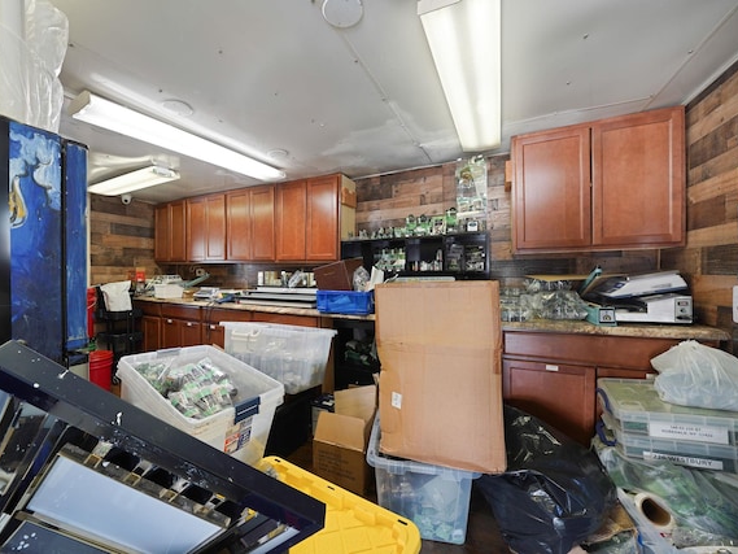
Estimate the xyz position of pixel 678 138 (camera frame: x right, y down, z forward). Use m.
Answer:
(1.90, -0.85, 1.91)

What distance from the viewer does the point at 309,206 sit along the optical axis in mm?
3271

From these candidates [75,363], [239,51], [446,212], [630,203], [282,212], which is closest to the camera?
[75,363]

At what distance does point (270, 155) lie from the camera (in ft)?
8.84

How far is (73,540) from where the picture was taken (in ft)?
1.35

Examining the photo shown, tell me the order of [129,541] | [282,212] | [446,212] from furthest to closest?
[282,212] > [446,212] > [129,541]

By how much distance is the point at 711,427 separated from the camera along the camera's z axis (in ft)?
4.20

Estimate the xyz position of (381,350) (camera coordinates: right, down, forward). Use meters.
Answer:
(0.06, 0.36, 1.46)

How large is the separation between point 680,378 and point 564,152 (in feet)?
5.06

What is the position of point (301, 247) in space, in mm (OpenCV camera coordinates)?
(-761, -335, 3324)

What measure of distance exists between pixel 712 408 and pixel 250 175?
3563 millimetres

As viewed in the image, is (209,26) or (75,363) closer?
(75,363)

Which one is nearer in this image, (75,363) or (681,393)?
(75,363)

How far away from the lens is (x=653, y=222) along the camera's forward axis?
6.47 ft

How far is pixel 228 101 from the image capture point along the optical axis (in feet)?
6.11

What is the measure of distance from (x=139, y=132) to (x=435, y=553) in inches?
118

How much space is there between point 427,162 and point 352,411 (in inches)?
91.2

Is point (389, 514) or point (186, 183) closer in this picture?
point (389, 514)

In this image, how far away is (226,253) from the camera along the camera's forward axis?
3.80 m

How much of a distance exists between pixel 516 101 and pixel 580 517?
7.02 ft

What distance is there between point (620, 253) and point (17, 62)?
3297 millimetres

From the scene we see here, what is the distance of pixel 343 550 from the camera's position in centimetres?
87

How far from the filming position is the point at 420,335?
1.38 meters
